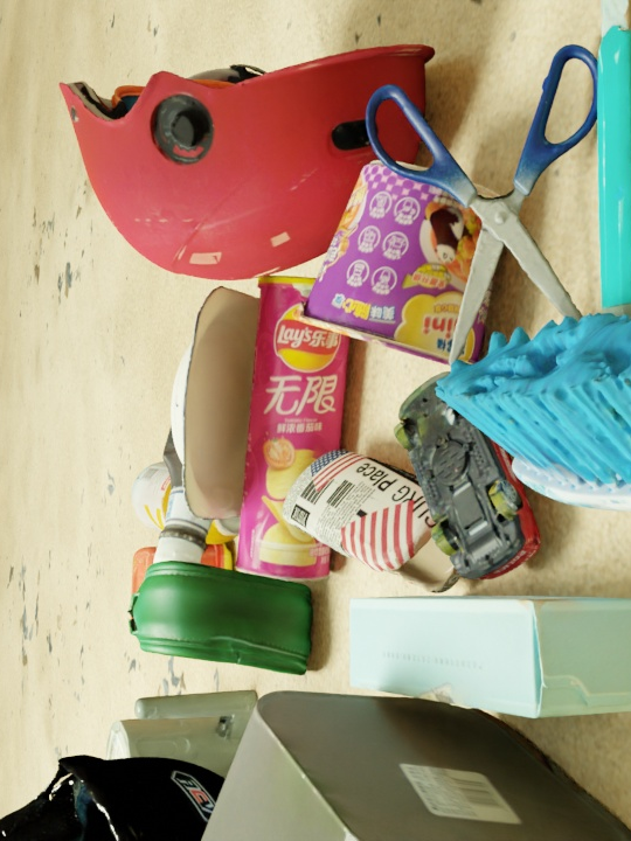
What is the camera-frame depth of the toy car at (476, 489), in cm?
58.1
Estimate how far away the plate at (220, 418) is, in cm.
78.9
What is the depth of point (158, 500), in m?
0.921
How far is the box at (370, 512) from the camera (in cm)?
66.3
